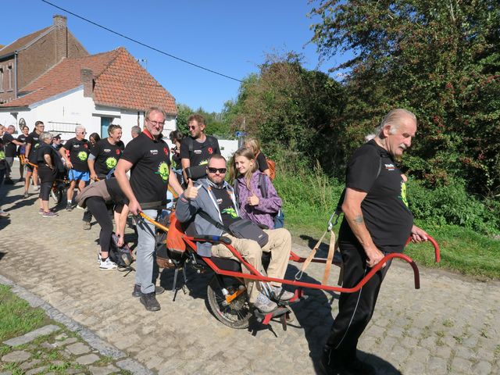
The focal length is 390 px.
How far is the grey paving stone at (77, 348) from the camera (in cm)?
352.1
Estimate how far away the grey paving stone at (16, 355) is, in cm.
335.5
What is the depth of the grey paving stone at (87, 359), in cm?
337.1
